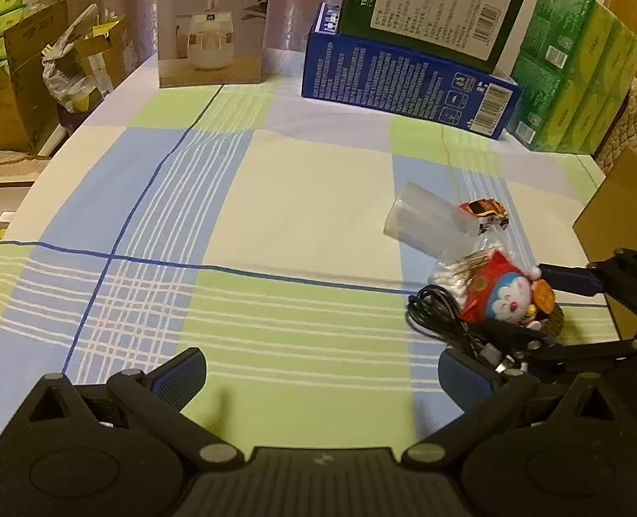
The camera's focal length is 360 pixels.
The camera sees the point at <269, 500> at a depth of 0.048 meters.
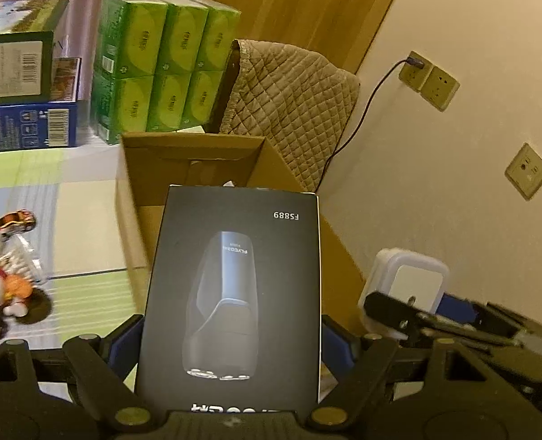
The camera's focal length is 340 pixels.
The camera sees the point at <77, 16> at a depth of 1.045 meters.
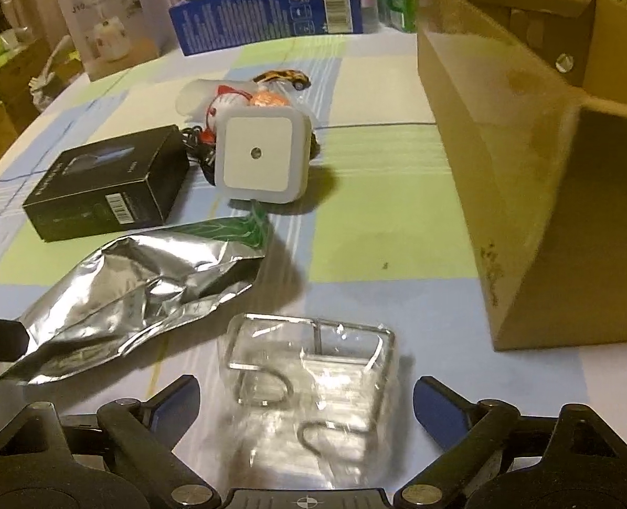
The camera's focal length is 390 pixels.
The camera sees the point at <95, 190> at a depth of 0.248 meters.
